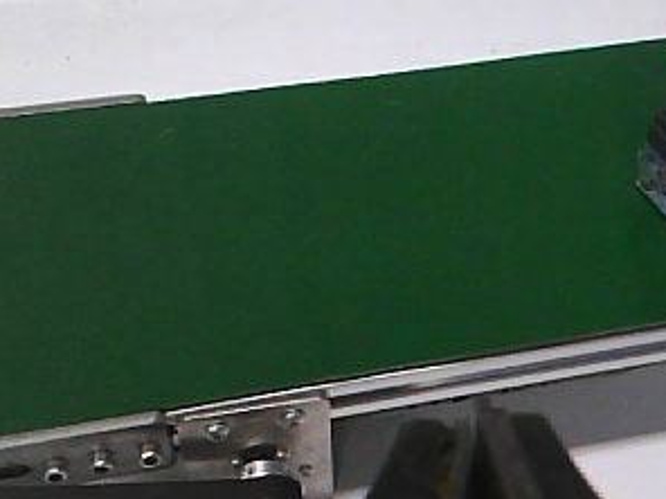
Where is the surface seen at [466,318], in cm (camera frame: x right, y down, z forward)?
(4.6, 2.4, 37.8)

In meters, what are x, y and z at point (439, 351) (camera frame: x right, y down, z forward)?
(0.036, 0.035, 0.370)

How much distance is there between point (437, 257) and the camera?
398 mm

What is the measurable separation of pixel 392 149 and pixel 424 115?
23mm

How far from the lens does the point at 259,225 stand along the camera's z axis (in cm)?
41.3

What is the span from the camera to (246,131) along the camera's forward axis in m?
0.45

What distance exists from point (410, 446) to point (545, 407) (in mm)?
298

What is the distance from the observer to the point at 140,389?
0.37m

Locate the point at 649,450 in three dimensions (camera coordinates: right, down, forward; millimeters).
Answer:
(122, 78, 417)

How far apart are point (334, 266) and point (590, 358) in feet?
0.32

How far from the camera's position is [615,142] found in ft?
1.41

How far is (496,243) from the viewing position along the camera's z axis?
0.40 meters

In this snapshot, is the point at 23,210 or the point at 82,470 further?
the point at 23,210

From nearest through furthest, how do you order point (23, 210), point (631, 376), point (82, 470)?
point (82, 470), point (631, 376), point (23, 210)

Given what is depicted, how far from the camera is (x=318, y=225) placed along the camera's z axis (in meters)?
0.41

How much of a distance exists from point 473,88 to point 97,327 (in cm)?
18.0

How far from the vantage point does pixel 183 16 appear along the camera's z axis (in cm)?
60.5

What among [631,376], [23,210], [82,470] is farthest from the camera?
[23,210]

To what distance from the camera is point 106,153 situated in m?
0.44

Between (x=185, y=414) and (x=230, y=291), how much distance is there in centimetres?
5.2

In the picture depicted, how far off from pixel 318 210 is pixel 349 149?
0.112 feet
